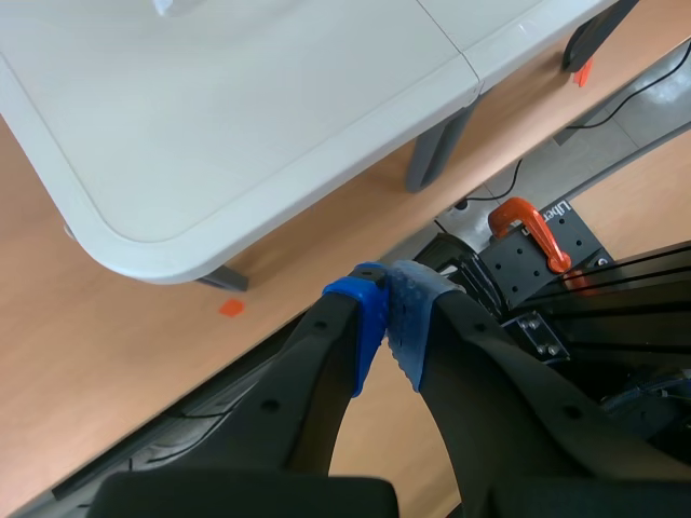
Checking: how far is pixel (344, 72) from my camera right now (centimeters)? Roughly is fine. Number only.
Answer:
28
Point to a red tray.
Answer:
not in frame
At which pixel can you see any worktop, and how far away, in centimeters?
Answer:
(217, 128), 27 cm
